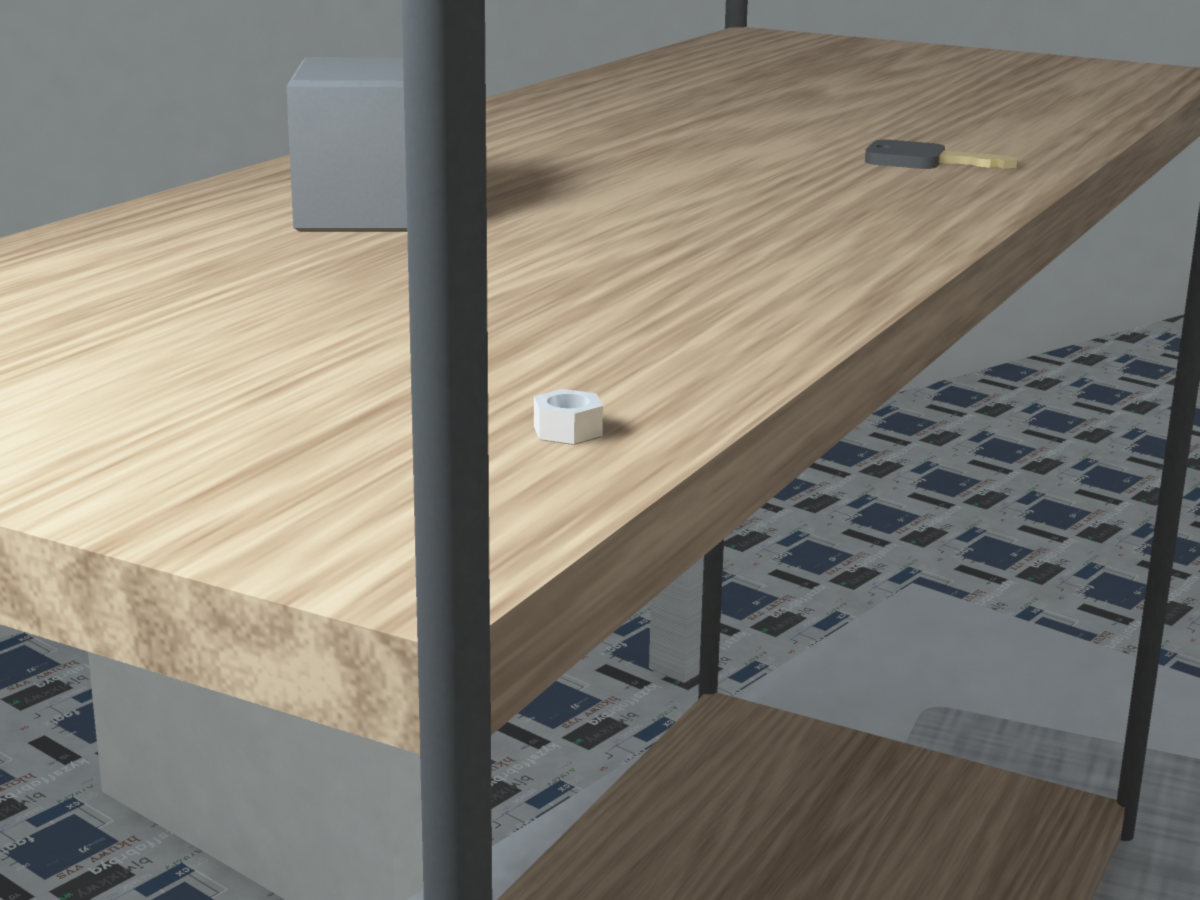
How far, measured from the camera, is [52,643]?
2801 millimetres

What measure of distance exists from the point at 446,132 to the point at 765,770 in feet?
1.870

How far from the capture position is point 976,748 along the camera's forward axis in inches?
30.23

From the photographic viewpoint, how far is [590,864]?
2.158 feet

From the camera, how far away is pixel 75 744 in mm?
2520

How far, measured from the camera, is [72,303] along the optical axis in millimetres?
331

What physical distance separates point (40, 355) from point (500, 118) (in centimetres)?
22.4

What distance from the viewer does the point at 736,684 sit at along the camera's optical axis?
2711 millimetres

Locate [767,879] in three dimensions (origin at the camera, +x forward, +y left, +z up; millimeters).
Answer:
(651, -61, -156)

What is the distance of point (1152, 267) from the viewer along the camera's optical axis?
4409mm

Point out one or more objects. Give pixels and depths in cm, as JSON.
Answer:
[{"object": "nut", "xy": [568, 416], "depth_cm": 26.5}, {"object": "cube", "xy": [347, 145], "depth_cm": 37.4}]

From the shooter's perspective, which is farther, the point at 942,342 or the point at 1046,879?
the point at 1046,879

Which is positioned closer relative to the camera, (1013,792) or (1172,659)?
(1013,792)

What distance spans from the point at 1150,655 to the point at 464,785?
0.518 metres

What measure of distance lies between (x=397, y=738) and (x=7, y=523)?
0.064m

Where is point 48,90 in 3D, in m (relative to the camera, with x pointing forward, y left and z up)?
(2.601, 0.799, 0.521)

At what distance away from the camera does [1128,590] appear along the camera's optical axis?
3.038 meters

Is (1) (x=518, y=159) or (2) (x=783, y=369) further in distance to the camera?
(1) (x=518, y=159)
